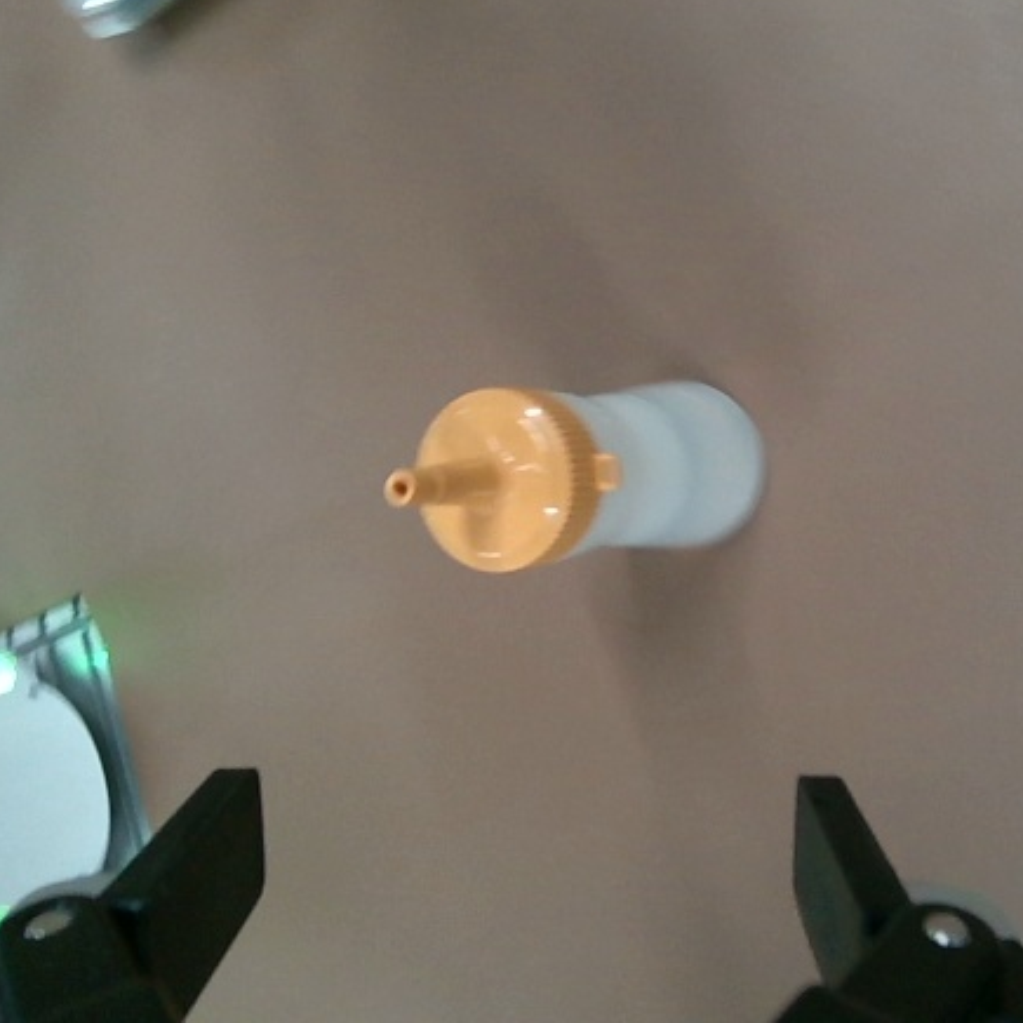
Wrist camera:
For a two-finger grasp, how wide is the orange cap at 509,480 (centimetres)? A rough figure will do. 5 cm
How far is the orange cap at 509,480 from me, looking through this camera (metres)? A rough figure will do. 0.25 m
